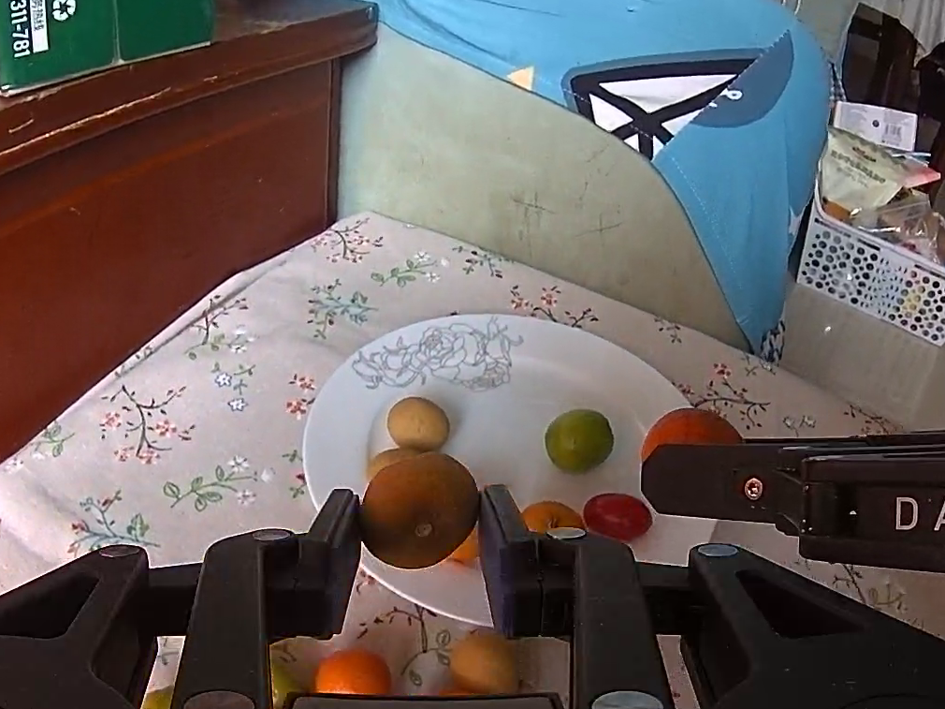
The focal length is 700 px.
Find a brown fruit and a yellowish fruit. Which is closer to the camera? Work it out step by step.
Brown fruit: pixel (421, 507), depth ~ 14.3 cm
Yellowish fruit: pixel (415, 422), depth ~ 32.3 cm
Comparison: 14.3 < 32.3
Closer to the camera: brown fruit
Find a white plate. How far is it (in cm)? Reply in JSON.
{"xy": [504, 376], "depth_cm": 38.6}
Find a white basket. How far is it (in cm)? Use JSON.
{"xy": [879, 278], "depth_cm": 108.8}
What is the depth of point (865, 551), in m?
0.100
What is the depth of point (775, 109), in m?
0.341
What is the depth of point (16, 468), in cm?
30.0
